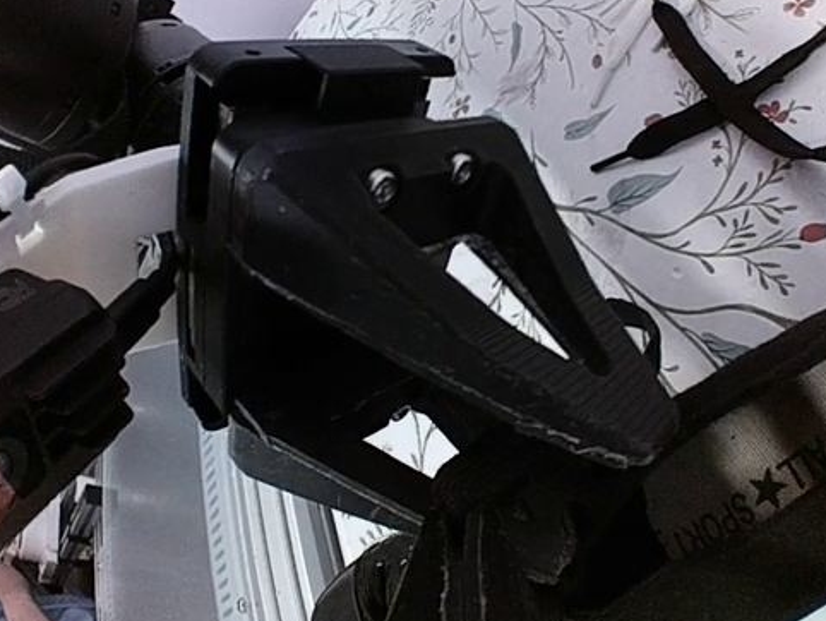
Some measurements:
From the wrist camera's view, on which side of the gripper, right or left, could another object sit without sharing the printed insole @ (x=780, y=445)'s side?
Left
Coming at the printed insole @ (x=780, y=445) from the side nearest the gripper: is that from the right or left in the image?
Left
